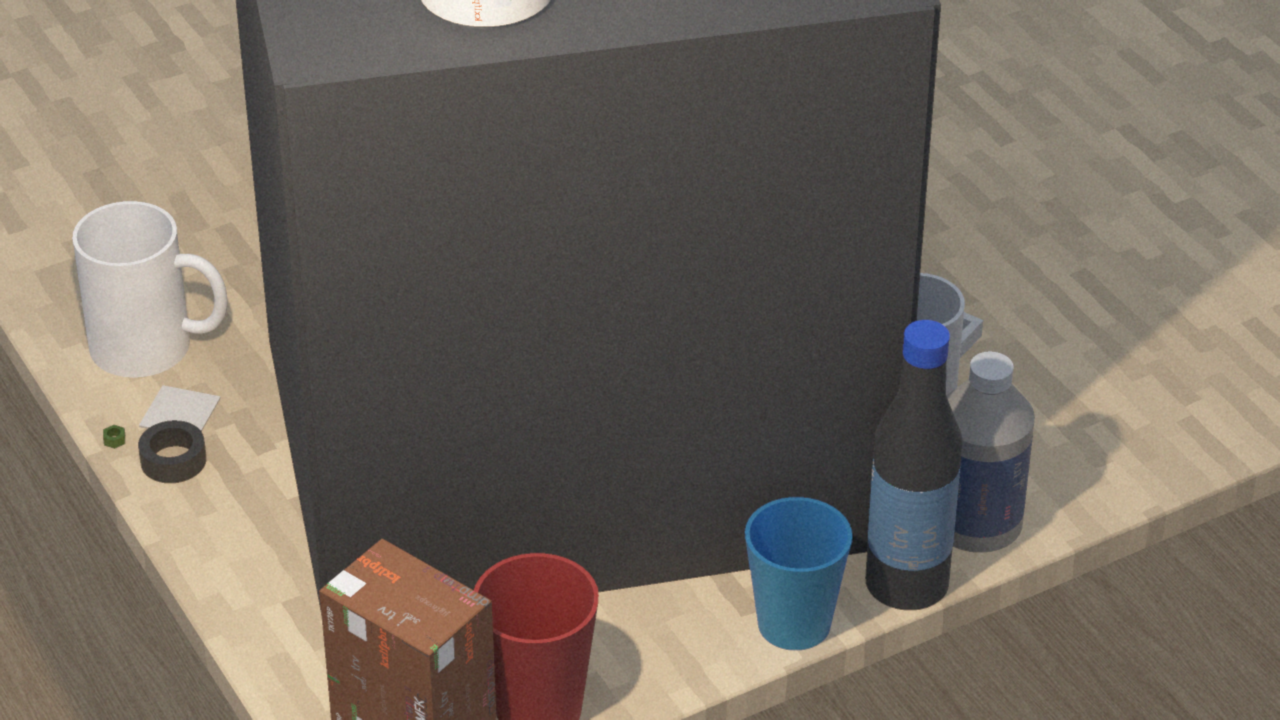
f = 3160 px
**What is the depth value of the nut at (113, 440)?**
Close to 7.7 feet.

**For this image, determine the depth of the bottle at (991, 455).**
It's about 7.3 feet away.

**Estimate depth: the surface at (830, 143).**
Roughly 6.6 feet.

**Give me the range from the camera to the cup at (796, 569).**
7.0 feet, roughly.

**Tell me if the surface at (847, 441) is farther away than the surface at (1124, 661).**
no

**What distance is there between the surface at (152, 357) and the cup at (796, 569)?**
About 1.9 feet, straight-line.

